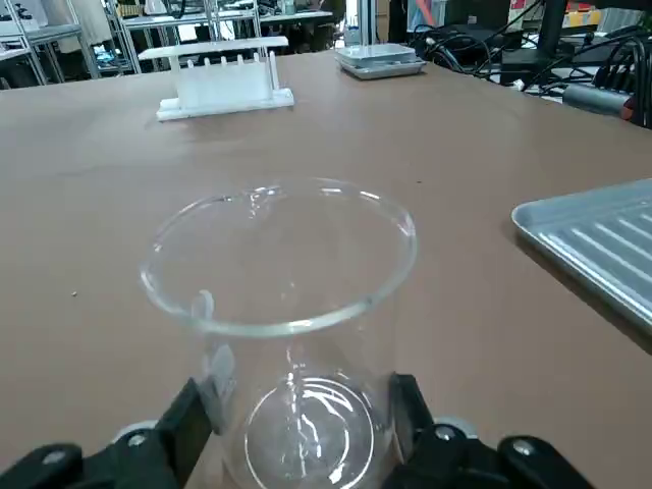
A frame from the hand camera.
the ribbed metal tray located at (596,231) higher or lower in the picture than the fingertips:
Higher.
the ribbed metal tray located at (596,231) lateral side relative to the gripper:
Right.
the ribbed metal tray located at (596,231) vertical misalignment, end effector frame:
Up by 5.0 centimetres.
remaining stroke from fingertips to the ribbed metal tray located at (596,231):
12.9 centimetres.
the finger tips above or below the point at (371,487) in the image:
Above.
